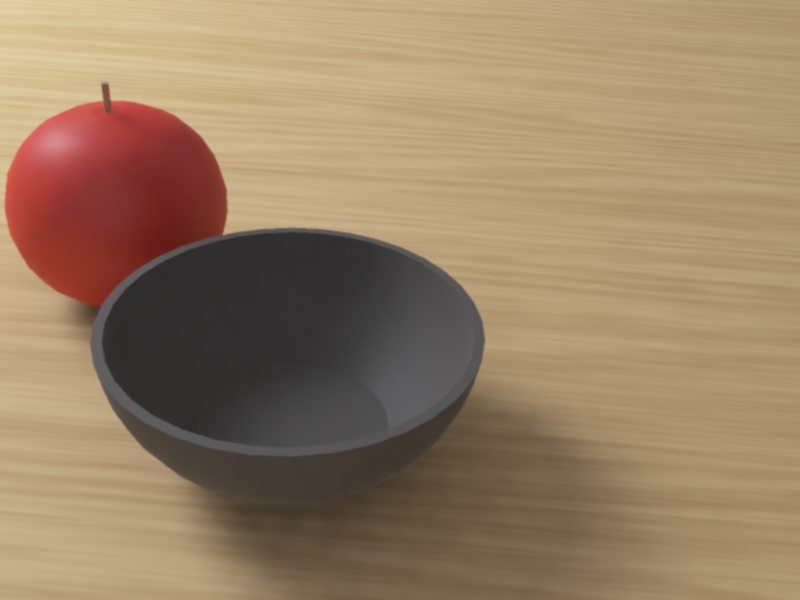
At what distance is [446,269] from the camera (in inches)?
14.49

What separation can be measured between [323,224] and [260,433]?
13.9cm

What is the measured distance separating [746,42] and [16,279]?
52.4 cm

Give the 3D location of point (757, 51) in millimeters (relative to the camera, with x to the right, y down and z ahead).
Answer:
(247, -172, 633)

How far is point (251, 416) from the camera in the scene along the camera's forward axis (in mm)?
281

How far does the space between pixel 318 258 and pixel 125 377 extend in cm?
7.7

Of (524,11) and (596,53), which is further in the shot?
(524,11)

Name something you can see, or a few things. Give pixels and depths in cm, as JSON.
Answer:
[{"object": "bowl", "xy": [287, 361], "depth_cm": 30.3}]

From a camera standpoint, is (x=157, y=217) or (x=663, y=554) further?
(x=157, y=217)

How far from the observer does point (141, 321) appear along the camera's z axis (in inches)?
10.83

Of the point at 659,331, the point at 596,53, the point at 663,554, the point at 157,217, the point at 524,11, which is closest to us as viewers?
the point at 663,554

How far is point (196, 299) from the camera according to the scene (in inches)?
11.56

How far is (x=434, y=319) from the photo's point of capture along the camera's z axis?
0.287m

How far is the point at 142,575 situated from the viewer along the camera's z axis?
0.234m

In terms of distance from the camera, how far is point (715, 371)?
0.321m

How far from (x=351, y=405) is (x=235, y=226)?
130 mm

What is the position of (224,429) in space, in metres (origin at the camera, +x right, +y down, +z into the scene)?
(-0.053, 0.039, 0.276)

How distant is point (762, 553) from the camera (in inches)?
9.94
